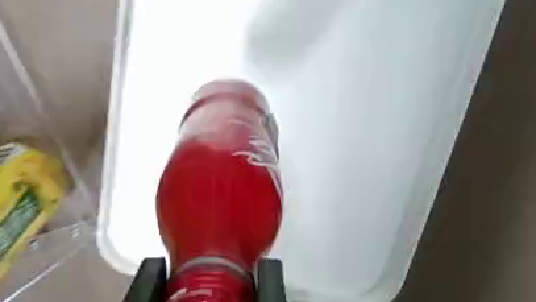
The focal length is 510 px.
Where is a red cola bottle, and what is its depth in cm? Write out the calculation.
Location: (219, 195)
Opposite edges: (161, 232), (275, 232)
Size in the image = 275 − 161 = 114 px
Actual size ≈ 4.1 cm
Depth = focal length × actual size / size in the image = 510 × 4.1 / 114 = 18.3 cm
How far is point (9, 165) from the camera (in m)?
0.381
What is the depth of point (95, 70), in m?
0.400
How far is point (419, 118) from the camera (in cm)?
40.2
